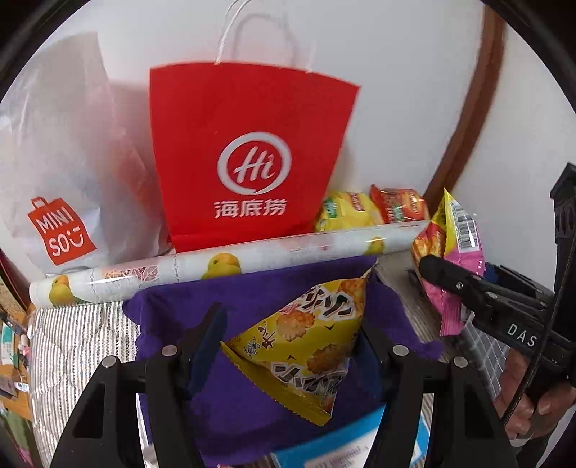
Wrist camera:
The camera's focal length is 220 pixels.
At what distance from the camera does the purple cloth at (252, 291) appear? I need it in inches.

11.3 inches

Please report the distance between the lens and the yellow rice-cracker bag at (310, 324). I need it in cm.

8.5 centimeters

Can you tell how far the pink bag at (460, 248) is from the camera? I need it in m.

0.119 meters

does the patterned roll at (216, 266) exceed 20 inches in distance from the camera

no

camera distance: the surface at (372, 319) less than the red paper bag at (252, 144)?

no

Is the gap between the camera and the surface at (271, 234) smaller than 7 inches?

no

